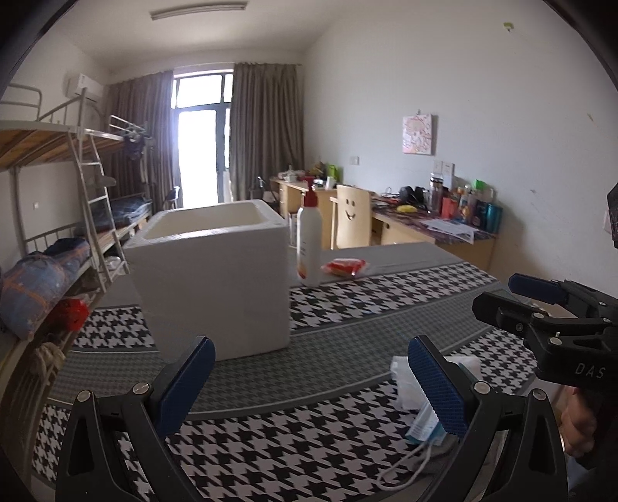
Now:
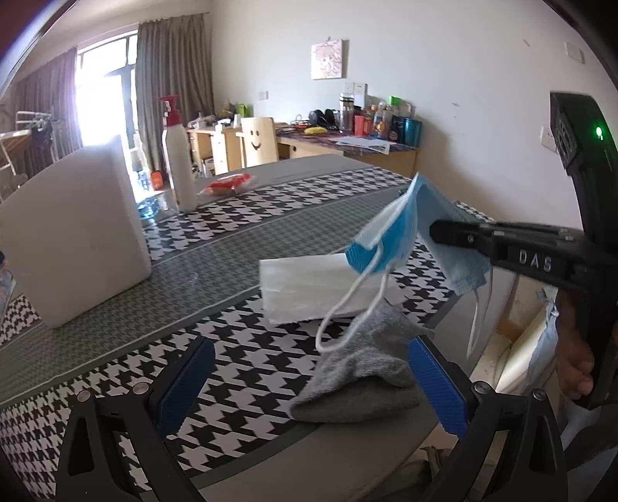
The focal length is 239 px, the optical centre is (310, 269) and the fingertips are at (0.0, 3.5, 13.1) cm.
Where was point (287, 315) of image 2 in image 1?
[415, 402]
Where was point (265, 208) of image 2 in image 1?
[382, 300]
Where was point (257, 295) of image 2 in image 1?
[387, 381]
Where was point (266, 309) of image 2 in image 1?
[401, 396]
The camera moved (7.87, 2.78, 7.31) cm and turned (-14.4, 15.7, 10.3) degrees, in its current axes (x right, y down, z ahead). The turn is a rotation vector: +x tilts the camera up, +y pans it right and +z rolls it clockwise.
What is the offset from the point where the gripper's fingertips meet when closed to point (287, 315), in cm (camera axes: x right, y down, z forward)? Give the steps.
In image 1: (415, 402)
Lens distortion: too large to triangulate
Depth: about 16.9 cm
Right of the camera = (x - centre x) * depth / focal length = (287 - 310) * 16.9 / 239 = -1.6 cm
Down from the camera = (y - centre y) * depth / focal length = (315 - 269) * 16.9 / 239 = 3.3 cm
Offset = (right, down, depth) - fingertips = (-1.6, 3.3, 16.9) - (0.0, 3.5, 13.1) = (-1.6, -0.2, 3.8) cm
Between the fingers? no
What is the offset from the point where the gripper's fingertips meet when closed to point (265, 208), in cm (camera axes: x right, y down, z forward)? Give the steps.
In image 1: (382, 300)
Lens distortion: too large to triangulate
Depth: about 34.7 cm
Right of the camera: about -6.9 cm
Down from the camera: about -9.2 cm
Offset = (right, down, depth) - fingertips = (-6.9, -9.2, 34.7) - (0.0, 3.5, 13.1) = (-6.9, -12.7, 21.6) cm
Between the fingers? no
